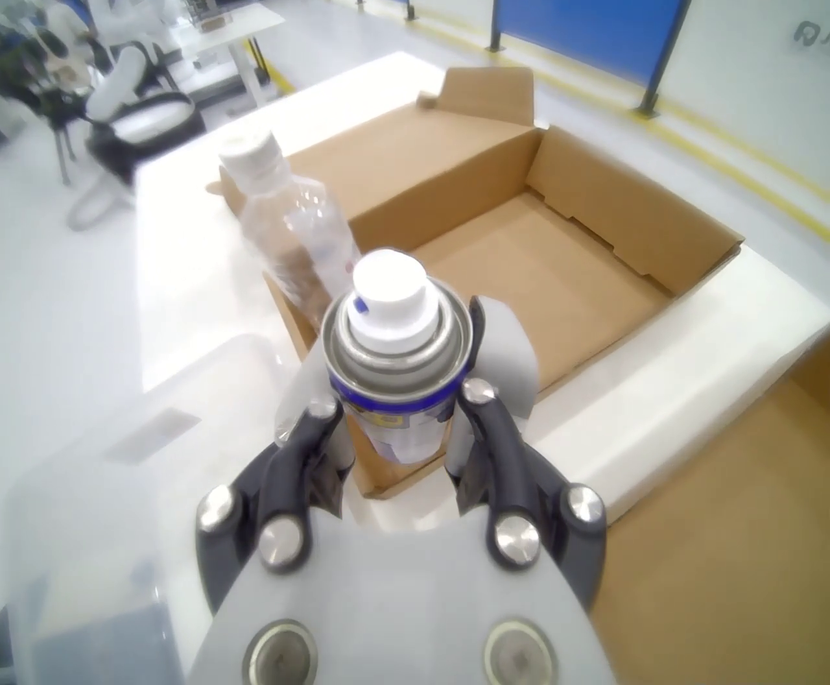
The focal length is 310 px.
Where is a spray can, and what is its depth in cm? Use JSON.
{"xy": [399, 336], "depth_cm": 7.0}
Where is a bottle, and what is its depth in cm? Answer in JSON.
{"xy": [295, 224], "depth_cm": 17.3}
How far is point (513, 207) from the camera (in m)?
0.351
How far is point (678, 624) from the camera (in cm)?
16.4
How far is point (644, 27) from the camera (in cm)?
154.6
